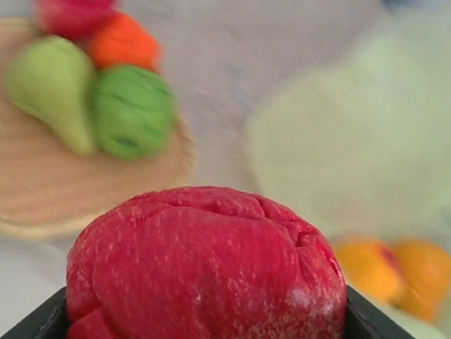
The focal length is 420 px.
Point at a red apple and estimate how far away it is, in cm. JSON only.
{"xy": [203, 303], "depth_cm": 6.9}
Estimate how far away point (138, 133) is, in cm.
32.1
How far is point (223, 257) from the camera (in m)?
0.074
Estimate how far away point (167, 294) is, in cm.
7.0
